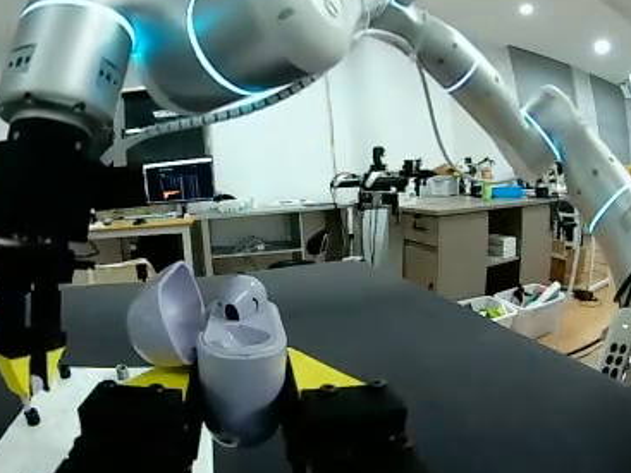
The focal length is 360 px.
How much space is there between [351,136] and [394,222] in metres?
0.942

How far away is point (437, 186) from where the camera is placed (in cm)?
254.3

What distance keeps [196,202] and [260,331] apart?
2525 mm

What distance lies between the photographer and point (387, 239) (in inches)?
90.54

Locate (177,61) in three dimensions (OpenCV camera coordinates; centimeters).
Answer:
(-9.6, -12.8, 22.7)

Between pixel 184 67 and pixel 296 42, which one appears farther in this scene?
pixel 184 67

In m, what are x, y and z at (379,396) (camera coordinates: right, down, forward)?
(0.017, 0.039, 0.083)

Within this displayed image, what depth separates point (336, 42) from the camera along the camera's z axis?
0.731 feet

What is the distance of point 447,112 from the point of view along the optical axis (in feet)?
9.763

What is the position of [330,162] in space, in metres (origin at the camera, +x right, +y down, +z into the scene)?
(0.129, -0.571, 2.790)

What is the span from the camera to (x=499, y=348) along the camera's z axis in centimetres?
32.5

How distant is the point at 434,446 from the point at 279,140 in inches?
104.95

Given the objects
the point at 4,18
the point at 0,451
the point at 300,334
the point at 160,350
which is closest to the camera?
the point at 160,350

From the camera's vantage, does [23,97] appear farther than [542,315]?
No

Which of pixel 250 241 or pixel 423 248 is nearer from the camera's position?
pixel 423 248

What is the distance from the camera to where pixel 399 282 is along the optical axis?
58.0 centimetres

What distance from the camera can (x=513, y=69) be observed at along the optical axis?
3.208 meters

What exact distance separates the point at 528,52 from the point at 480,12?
3.727 feet

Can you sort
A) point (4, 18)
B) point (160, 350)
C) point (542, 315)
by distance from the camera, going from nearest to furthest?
1. point (160, 350)
2. point (542, 315)
3. point (4, 18)

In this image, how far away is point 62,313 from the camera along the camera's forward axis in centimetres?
43.6

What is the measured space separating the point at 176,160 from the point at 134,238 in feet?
2.097

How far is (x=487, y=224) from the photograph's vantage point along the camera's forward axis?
1.857 meters

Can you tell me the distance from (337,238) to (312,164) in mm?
606
